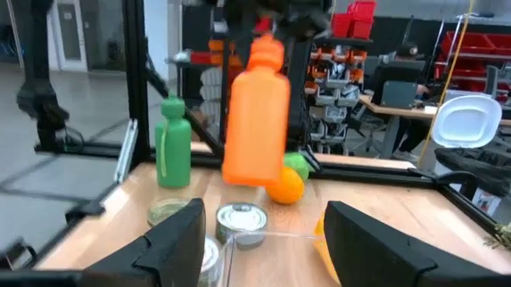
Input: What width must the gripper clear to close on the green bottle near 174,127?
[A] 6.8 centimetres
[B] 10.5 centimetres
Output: [A] 6.8 centimetres
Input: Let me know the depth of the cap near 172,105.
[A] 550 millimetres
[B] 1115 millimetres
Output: [A] 550 millimetres
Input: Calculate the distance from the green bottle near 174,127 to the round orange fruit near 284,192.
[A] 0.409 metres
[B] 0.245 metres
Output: [B] 0.245 metres
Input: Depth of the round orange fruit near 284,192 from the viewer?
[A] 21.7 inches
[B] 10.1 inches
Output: [A] 21.7 inches
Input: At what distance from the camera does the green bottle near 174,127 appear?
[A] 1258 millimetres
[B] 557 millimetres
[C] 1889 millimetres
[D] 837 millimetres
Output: [B] 557 millimetres
